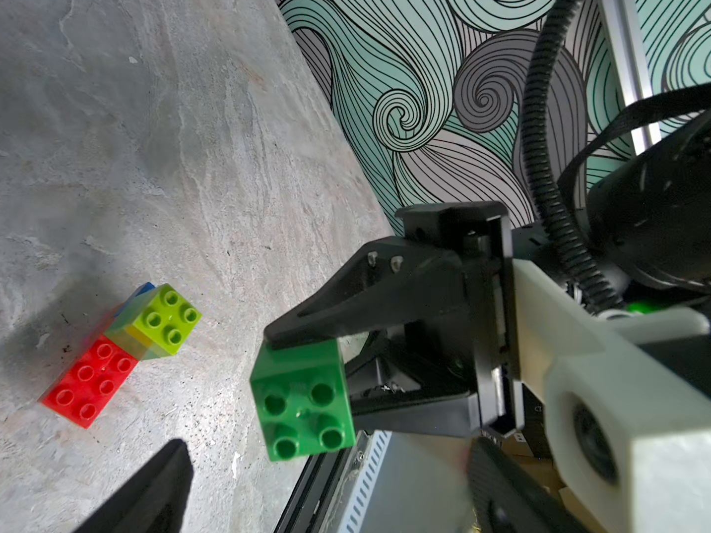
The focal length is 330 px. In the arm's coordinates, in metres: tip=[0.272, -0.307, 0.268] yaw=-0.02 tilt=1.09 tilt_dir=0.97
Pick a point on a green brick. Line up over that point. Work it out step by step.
Green brick: at (302, 406)
Where the gripper would land: (257, 436)
Offset right in the image ≈ 0.010 m
Offset up in the image ≈ 0.009 m
Image right, in the arm's axes = (cos(yaw), sin(yaw)) = (cos(-0.02), sin(-0.02)) = (1.000, -0.020)
Image up, in the arm's axes = (-sin(yaw), cos(yaw)) = (0.020, 1.000)
Move = offset right × image right + offset up × image up = 0.010 × (1.000, -0.020) + 0.009 × (0.020, 1.000) = (0.010, 0.009) m
Target = tip + move = (0.272, -0.307) + (0.010, 0.009) = (0.282, -0.298) m
Length of the move = √(0.010² + 0.009²) = 0.013 m
Lined up before moving (within 0.02 m)? 0.013 < 0.02, so yes
